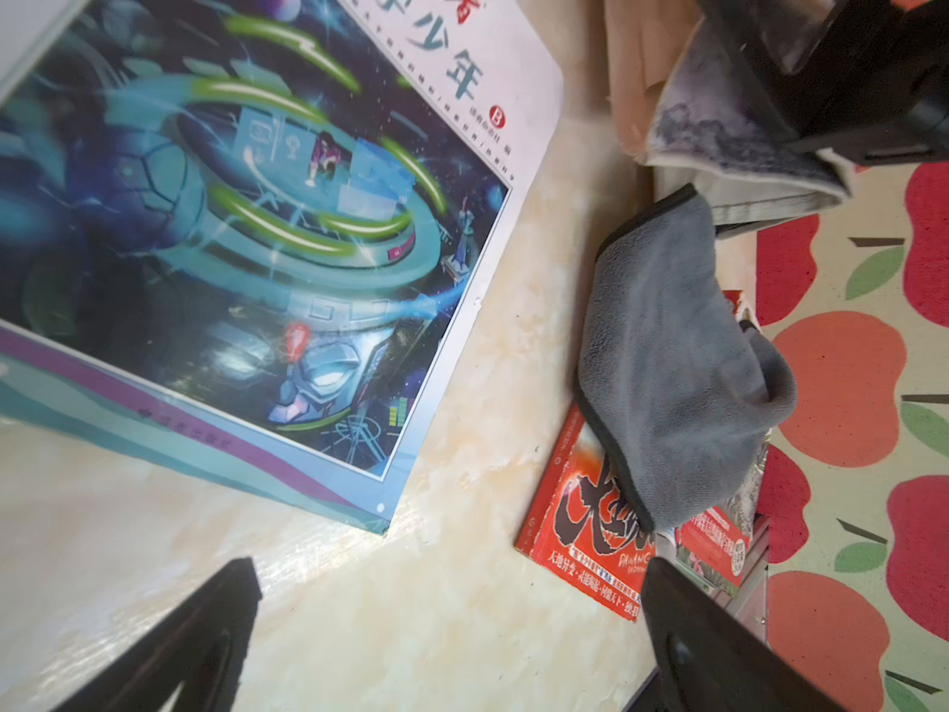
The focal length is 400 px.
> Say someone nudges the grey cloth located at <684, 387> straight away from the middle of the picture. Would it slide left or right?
Right
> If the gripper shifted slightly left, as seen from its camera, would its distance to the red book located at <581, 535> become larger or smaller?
Larger
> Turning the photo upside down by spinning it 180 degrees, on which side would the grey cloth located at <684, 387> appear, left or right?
Left
